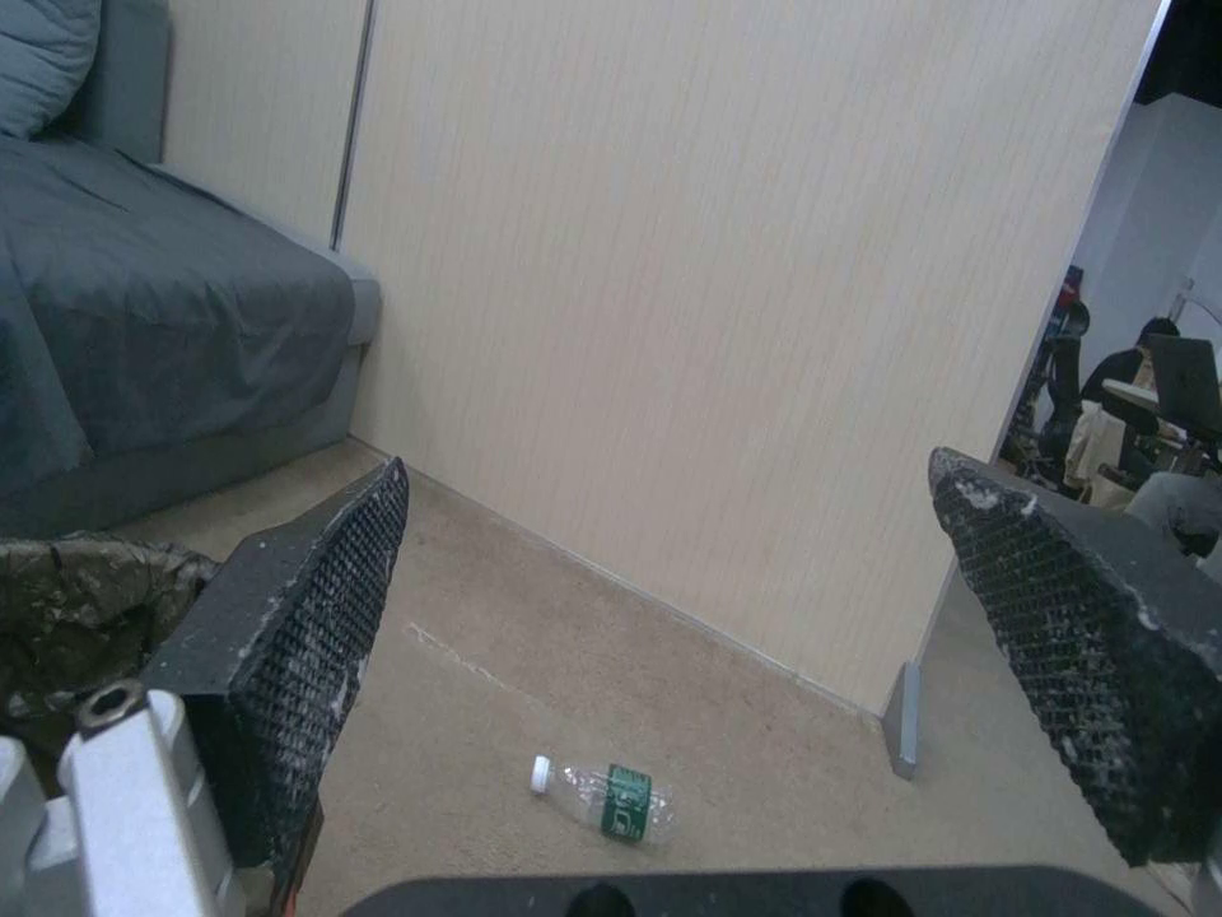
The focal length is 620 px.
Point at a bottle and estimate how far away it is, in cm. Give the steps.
Pixel: (618, 800)
Edges: (533, 773), (673, 820)
Span in pixels = √((673 - 533)² + (820 - 773)²) = 148 px
Actual span ≈ 19.7 cm
Distance = focal length · actual span / span in pixels = 620 · 19.7 / 148 = 82.5 cm
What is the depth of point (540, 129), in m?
1.19
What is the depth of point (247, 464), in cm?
111.9
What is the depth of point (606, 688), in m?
1.01
